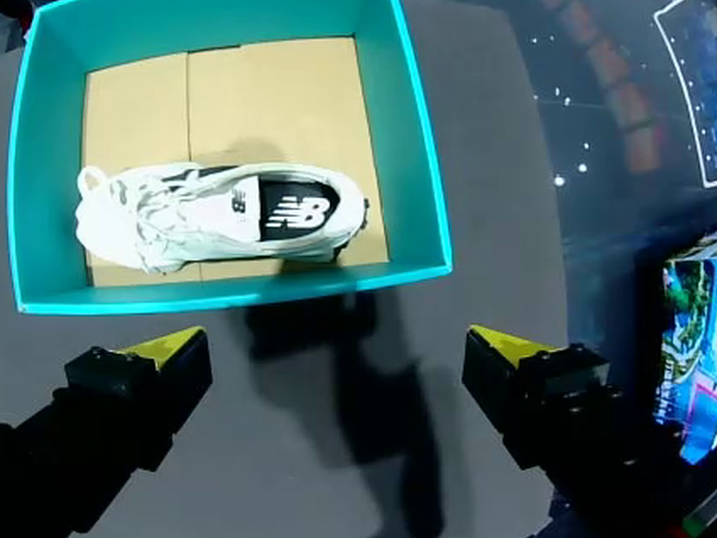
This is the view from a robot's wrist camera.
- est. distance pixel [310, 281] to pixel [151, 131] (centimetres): 25.9
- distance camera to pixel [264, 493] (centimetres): 39.1
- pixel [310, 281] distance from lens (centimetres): 28.6
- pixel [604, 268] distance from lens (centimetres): 58.7
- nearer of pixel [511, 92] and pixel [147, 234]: pixel [147, 234]
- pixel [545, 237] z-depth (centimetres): 47.0
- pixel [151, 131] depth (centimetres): 33.6
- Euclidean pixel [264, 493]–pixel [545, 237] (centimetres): 51.5
